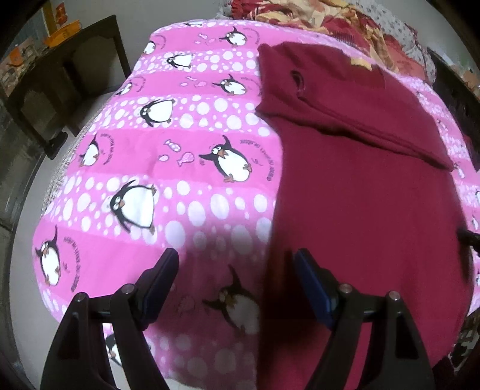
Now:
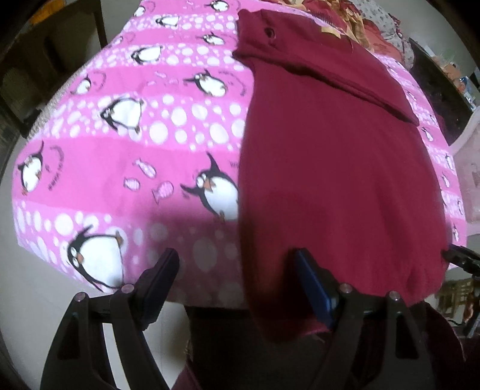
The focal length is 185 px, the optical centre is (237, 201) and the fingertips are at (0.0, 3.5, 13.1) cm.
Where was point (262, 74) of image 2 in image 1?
[291, 141]
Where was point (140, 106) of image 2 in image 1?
[153, 195]
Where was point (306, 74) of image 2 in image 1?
[340, 134]
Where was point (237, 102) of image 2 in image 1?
[263, 191]
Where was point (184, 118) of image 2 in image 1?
[202, 217]
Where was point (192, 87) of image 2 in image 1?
[210, 166]
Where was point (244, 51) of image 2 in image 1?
[269, 110]
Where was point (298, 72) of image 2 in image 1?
[331, 132]
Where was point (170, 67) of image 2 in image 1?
[185, 134]
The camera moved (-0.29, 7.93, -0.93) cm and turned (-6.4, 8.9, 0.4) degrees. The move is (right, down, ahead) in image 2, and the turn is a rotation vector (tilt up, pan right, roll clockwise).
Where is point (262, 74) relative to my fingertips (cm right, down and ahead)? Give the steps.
In image 1: (291, 141)
Lens distortion: too large to triangulate
Depth: about 18.7 cm
Right of the camera: about 3.0 cm
Down from the camera: about -15.6 cm
Offset = (right, down, depth) - fingertips = (3.0, -15.6, 18.7) - (0.0, 3.5, 13.1) = (3.0, -19.1, 5.6) cm
Between the fingers? no
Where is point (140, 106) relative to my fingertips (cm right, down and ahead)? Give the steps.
In image 1: (153, 195)
Lens distortion: too large to triangulate
Depth: about 15.8 cm
Right of the camera: about -10.3 cm
Down from the camera: about -10.1 cm
Offset = (right, down, depth) - fingertips = (-10.3, -10.1, 15.8) - (0.0, 3.5, 13.1) = (-10.3, -13.6, 2.7) cm
Between the fingers? no
